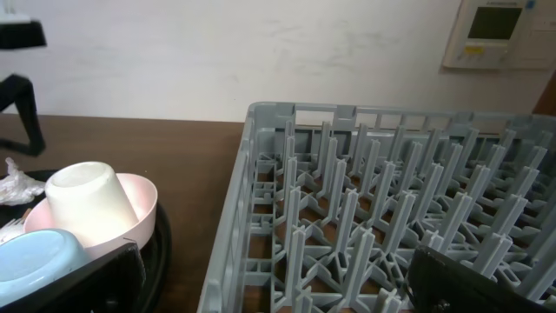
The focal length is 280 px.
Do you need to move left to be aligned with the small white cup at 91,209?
Yes.
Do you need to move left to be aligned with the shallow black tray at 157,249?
Yes.
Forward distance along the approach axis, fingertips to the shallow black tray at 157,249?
15.2cm.
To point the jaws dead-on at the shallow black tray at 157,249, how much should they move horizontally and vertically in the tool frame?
Left by 12.3cm, down by 13.9cm.
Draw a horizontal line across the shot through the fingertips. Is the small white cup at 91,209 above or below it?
Above.
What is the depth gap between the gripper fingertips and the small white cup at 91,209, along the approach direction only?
14.5cm.
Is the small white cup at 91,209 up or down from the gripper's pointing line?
Down.
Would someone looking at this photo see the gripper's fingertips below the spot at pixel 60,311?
No.
